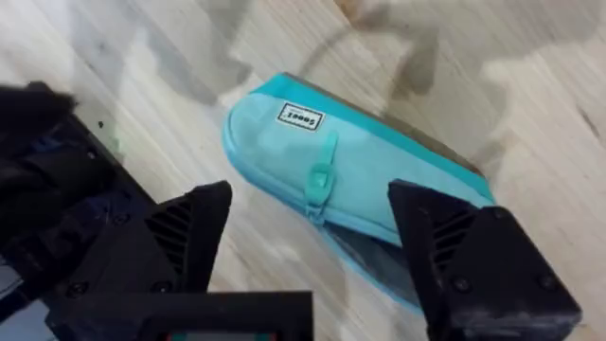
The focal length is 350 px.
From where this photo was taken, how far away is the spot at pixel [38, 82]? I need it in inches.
15.0 in
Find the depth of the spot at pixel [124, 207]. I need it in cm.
40.0 cm
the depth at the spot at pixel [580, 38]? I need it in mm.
243 mm
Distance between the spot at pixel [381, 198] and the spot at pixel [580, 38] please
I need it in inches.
7.1 in
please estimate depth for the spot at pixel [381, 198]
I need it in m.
0.235 m
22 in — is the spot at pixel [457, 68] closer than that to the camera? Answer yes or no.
yes
